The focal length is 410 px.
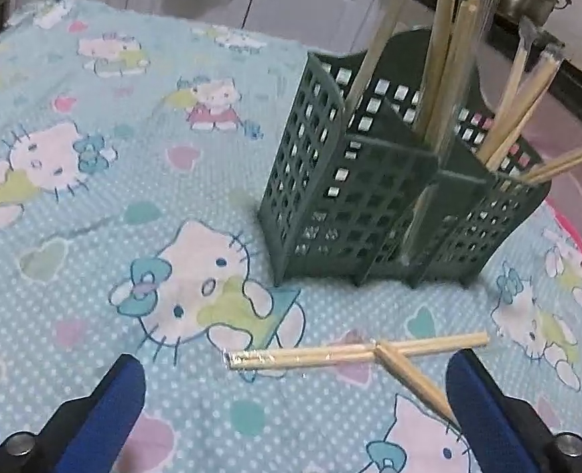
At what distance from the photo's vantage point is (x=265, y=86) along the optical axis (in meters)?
0.456

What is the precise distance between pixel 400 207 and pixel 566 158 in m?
0.132

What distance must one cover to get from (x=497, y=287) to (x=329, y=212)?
197 mm

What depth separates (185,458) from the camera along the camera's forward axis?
15.7 centimetres

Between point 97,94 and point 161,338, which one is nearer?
point 161,338

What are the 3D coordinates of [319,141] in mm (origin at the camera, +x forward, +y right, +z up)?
(210, 15, 49)

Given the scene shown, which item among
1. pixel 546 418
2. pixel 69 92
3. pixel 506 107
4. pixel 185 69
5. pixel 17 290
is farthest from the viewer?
pixel 185 69

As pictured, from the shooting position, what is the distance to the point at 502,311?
308 millimetres

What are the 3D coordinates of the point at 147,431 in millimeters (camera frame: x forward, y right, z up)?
(160, -64, -86)

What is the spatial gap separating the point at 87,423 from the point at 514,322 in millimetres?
324

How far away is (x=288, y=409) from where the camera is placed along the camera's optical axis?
19.2 cm

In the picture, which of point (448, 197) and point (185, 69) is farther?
point (185, 69)

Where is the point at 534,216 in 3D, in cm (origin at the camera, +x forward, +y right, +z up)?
(46.8, 31.4, 2.8)

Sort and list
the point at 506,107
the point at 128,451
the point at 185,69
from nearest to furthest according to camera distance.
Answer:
the point at 128,451, the point at 506,107, the point at 185,69

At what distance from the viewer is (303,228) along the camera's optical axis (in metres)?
0.230

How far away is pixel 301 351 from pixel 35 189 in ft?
0.655

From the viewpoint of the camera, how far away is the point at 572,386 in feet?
0.887

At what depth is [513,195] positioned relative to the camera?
0.252 metres

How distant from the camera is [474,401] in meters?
0.089

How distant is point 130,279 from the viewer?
0.215 metres

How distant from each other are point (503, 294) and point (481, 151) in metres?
0.127

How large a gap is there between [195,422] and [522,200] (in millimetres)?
249
